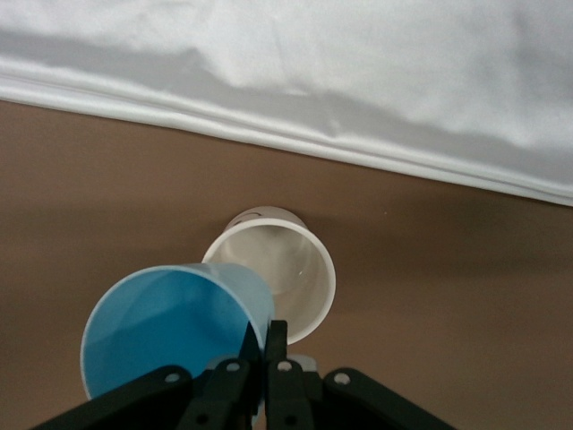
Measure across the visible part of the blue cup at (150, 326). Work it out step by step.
True size ≈ 8.5 cm
Edges: (81, 341), (273, 302)
Size in the image = √((273 − 81)² + (341 − 302)²) = 196 px
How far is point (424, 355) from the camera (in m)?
0.350
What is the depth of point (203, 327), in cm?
20.9
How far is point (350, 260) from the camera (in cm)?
32.5
